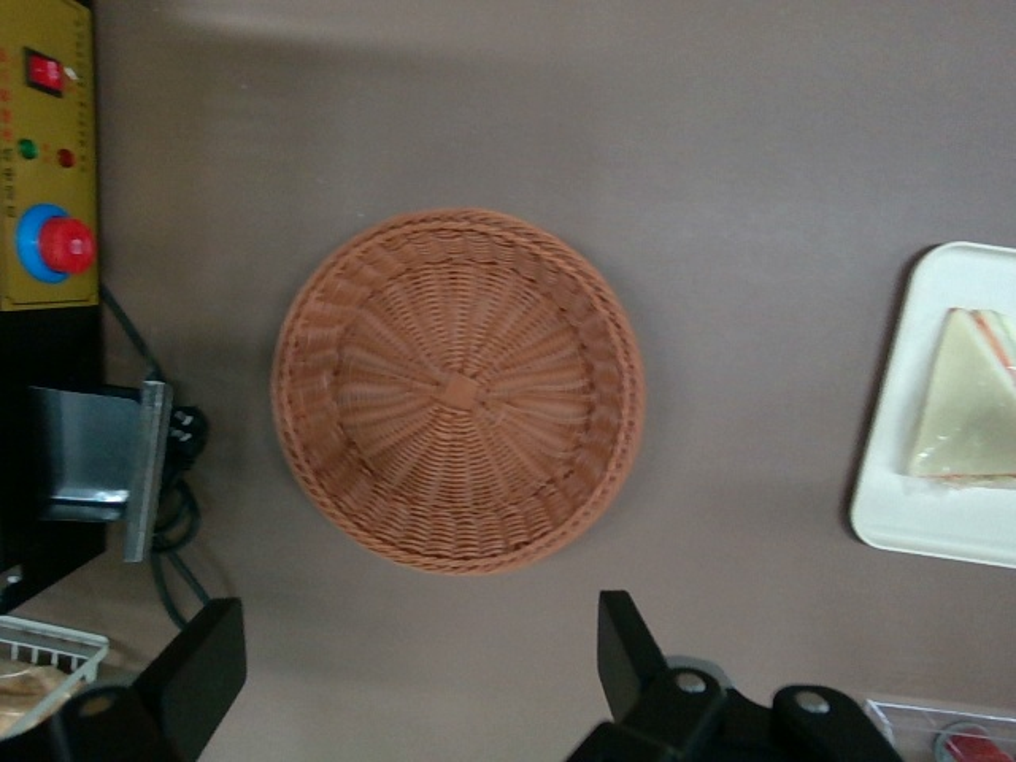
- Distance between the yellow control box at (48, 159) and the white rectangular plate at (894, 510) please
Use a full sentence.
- The straight-line distance between the yellow control box at (48, 159) and the white rectangular plate at (894, 510) is 736 millimetres.
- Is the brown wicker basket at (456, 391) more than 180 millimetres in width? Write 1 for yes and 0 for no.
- 1
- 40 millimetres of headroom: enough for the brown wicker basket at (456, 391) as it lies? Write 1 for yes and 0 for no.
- 0
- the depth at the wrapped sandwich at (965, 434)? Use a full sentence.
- The range from the camera to the wrapped sandwich at (965, 434) is 522 millimetres.
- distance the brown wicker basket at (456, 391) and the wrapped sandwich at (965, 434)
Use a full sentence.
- The brown wicker basket at (456, 391) and the wrapped sandwich at (965, 434) sit about 436 millimetres from each other.
